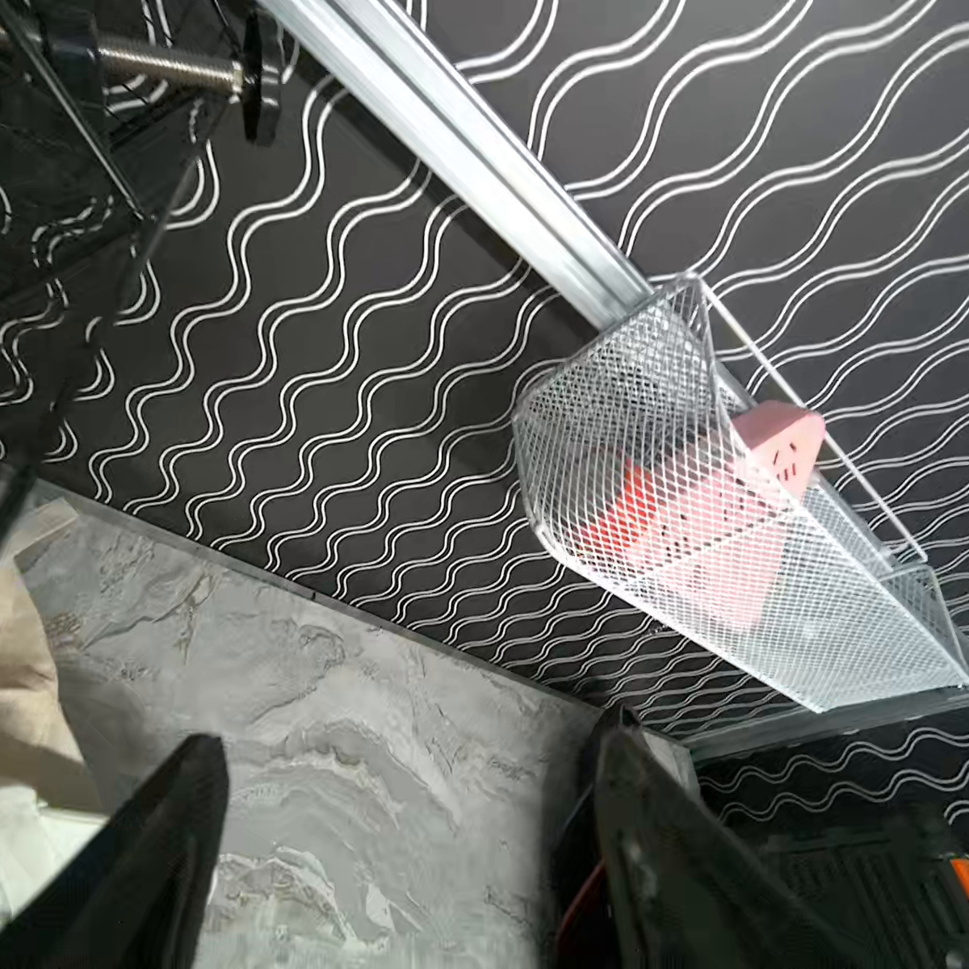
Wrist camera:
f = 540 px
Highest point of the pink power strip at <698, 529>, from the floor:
41.2 cm.
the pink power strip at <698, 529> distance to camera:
28.0 cm.
